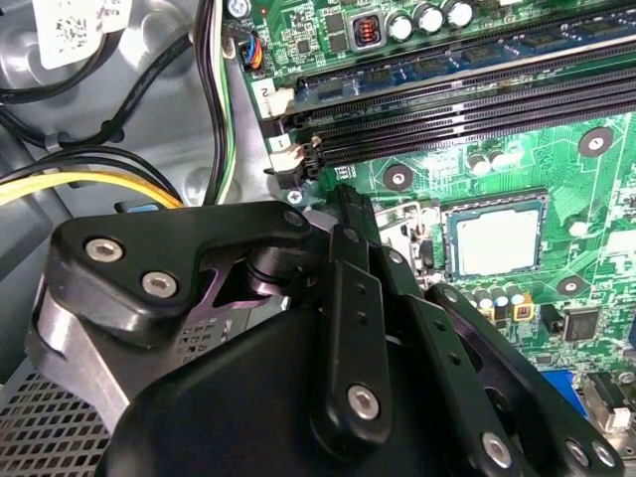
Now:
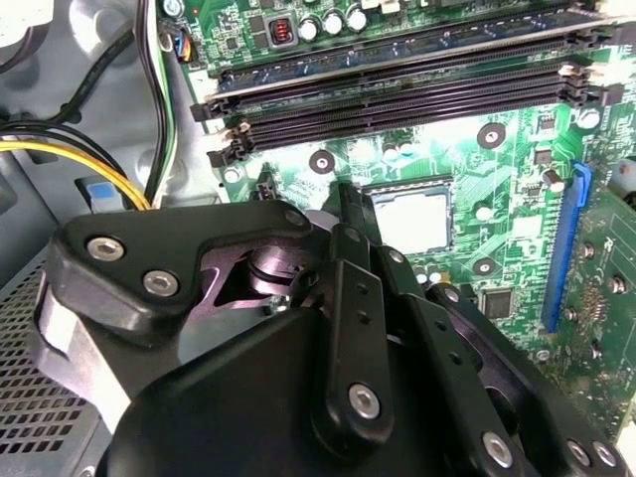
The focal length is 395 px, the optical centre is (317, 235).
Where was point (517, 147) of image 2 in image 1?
[624, 154]
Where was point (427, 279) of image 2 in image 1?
[509, 302]
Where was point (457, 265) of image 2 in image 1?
[539, 285]
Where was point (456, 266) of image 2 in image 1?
[538, 286]
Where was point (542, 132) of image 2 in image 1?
out of view
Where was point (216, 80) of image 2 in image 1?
[291, 90]
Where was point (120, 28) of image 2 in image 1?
[173, 34]
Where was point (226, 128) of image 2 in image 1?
[296, 144]
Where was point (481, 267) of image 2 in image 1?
[567, 286]
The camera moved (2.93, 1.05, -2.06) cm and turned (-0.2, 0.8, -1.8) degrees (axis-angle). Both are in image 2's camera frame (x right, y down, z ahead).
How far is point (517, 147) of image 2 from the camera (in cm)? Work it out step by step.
Same point in image 1: (624, 154)
Lens distortion: small
Corrected for the turn = (624, 154) rotated by (0.2, -0.8, 1.8) degrees = (618, 163)
Shift in x = 618 - 517 = 101 px
Pixels from centre = 618 - 317 = 301 px
Depth = (focal length × move right - pixels from centre × move ahead) / shift = (395 × 2.93 - 301 × (-2.06)) / 101 = (1157.35 - (-620.06)) / 101 = 1777.41 / 101 = 17.6 cm
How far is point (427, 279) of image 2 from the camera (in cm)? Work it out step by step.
Same point in image 1: (509, 302)
Lens distortion: small
Corrected for the turn = (509, 302) rotated by (0.2, -0.8, 1.8) degrees = (500, 306)
Shift in x = 500 - 427 = 73 px
Pixels from centre = 500 - 317 = 183 px
Depth = (focal length × move right - pixels from centre × move ahead) / shift = (395 × 2.93 - 183 × (-2.06)) / 73 = (1157.35 - (-376.98)) / 73 = 1534.33 / 73 = 21.0 cm
